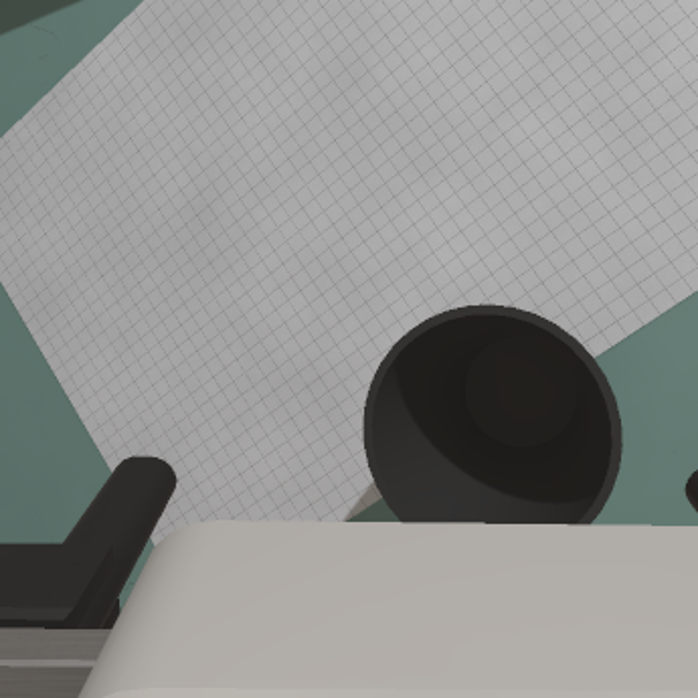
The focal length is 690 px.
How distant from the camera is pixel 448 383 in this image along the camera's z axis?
0.960 ft

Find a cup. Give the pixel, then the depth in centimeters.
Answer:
(492, 421), 31.4 centimeters

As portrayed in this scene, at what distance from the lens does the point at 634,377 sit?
0.296m

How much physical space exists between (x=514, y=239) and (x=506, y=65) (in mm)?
80

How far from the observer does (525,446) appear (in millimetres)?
310

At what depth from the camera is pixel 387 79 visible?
0.324 m

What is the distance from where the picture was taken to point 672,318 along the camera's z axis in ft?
0.948

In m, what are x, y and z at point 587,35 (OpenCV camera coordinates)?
(0.105, -0.139, 0.291)

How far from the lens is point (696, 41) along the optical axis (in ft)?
0.908

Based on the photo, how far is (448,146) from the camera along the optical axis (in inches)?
12.44

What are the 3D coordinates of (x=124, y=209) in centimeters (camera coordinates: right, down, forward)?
(-12.0, -7.5, 37.7)

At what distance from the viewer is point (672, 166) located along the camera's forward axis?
28.4 centimetres
